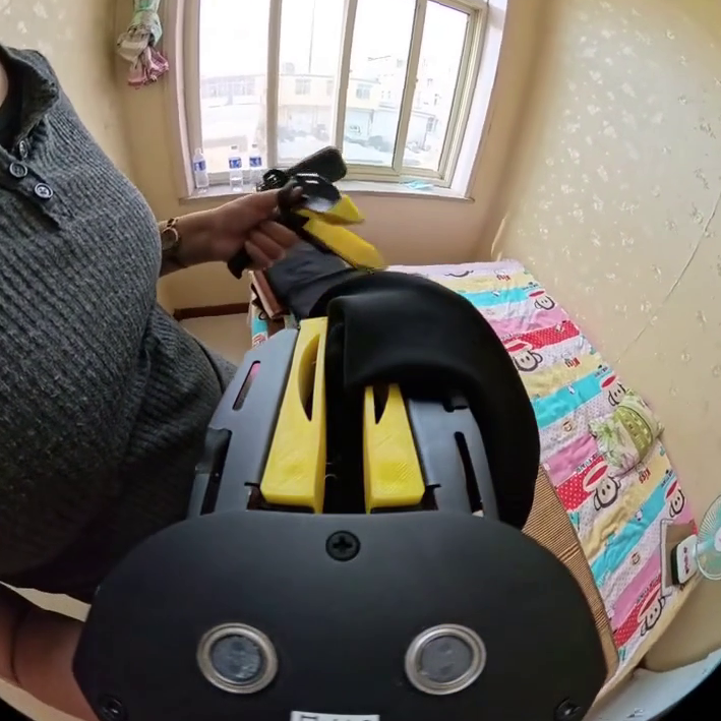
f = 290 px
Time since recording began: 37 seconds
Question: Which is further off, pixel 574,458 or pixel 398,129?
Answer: pixel 398,129

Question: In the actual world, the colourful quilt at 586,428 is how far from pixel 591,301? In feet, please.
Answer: 3.6

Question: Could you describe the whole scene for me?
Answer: A black and yellow gripper holds a piece of dark fabric in a small, bright room, while a person in a grey ribbed top stands on the left holding another black and yellow device. Behind them is a bed with a colourful striped cover showing cartoon monkey faces, next to patterned cream walls. Plastic bottles stand on the sill of a large window that looks out on some buildings.

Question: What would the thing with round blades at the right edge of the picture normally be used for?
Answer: Blowing air to cool people

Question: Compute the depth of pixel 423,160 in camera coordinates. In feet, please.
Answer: 7.8

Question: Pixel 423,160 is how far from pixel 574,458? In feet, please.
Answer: 9.2

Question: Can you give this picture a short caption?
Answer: Gripper holding black fabric in a bedroom

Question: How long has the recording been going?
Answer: The recording has been going for 37 seconds.

